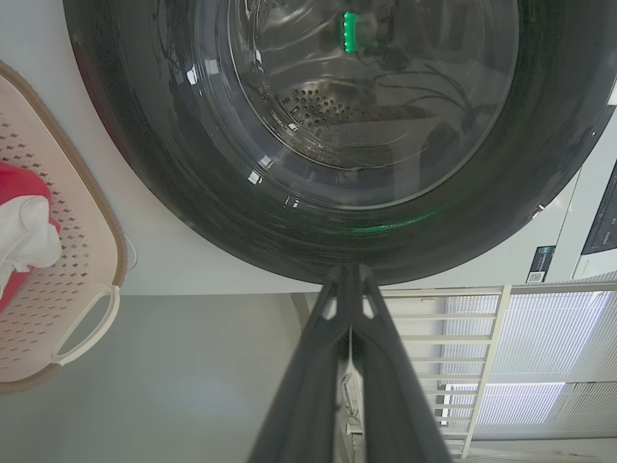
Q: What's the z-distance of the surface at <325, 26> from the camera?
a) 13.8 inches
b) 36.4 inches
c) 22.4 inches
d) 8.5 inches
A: a
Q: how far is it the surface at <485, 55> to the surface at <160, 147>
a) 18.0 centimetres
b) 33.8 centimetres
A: b
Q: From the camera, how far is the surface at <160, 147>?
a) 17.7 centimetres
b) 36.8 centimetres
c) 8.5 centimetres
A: b
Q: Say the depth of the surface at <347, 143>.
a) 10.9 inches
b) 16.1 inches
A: b
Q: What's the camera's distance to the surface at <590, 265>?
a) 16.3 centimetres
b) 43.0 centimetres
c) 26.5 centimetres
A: b
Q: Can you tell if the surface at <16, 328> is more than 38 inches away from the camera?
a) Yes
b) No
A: b
